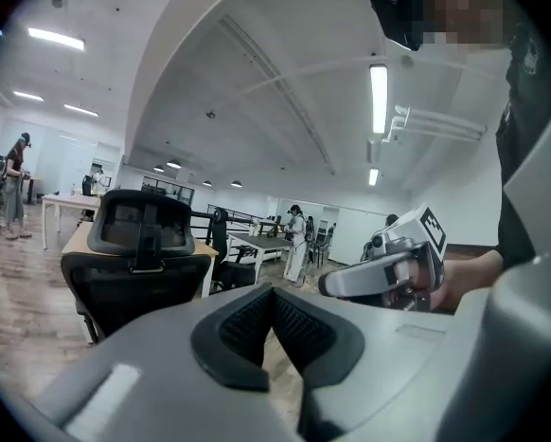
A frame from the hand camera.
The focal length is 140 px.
[request] What's the depth of the spot at pixel <168, 182> in this frame? Report lengths in feet.
[reply] The spot at pixel <168, 182> lies at roughly 18.8 feet from the camera.
[request] What's the depth of the spot at pixel <341, 170> in this frame? Report lengths in feet.
[reply] The spot at pixel <341, 170> lies at roughly 16.1 feet from the camera.
[request] What's the depth of the spot at pixel <167, 107> in this frame? Report lengths in feet.
[reply] The spot at pixel <167, 107> lies at roughly 8.5 feet from the camera.
[request] What's the depth of the spot at pixel <317, 86> in this frame? Report lengths in feet.
[reply] The spot at pixel <317, 86> lies at roughly 5.9 feet from the camera.
[request] What's the depth of the spot at pixel <217, 248> in this frame? Report lengths in feet.
[reply] The spot at pixel <217, 248> lies at roughly 5.4 feet from the camera.
[request] What's the depth of the spot at pixel <141, 166> in this frame? Report lengths in feet.
[reply] The spot at pixel <141, 166> lies at roughly 16.4 feet from the camera.
[request] Report the depth value at the spot at pixel <368, 221>. Report lengths in feet.
[reply] From the viewpoint of this photo, the spot at pixel <368, 221> is 15.5 feet away.
[request] What's the as-the-crow-flies distance from the spot at pixel <317, 86> to the spot at pixel <167, 107>? Report lengths in feet.
[reply] The distance separating the spot at pixel <317, 86> and the spot at pixel <167, 107> is roughly 12.2 feet.
